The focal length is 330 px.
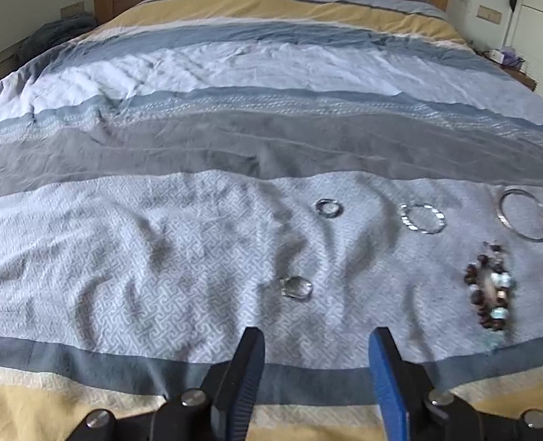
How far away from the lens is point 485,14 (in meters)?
1.330

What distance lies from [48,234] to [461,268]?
35.0 cm

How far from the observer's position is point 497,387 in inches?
5.89

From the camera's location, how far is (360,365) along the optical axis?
0.563ft

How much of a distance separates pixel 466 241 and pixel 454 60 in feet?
2.765

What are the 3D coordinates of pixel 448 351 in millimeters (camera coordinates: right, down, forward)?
(110, 82, 174)

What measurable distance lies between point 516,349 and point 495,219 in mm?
139

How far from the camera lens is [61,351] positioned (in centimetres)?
17.0

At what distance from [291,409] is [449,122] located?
1.440 feet

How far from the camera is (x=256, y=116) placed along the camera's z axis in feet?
1.315

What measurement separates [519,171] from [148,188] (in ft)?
1.374

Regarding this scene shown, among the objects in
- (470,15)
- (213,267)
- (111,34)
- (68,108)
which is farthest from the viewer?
(470,15)

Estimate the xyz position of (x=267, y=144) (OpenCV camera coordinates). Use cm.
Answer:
(-0.5, -8.0, 34.1)

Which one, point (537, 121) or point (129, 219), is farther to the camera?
point (537, 121)

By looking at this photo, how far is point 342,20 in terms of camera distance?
103.5 centimetres

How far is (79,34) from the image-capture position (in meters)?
1.273

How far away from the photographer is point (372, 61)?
63.9cm

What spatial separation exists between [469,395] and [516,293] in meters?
0.101

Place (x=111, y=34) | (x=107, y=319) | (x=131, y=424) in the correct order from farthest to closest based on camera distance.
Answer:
1. (x=111, y=34)
2. (x=107, y=319)
3. (x=131, y=424)

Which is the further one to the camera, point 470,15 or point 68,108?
point 470,15

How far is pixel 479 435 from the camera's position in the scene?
5.1cm

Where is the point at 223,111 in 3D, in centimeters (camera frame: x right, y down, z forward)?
(-6.6, -14.3, 41.3)
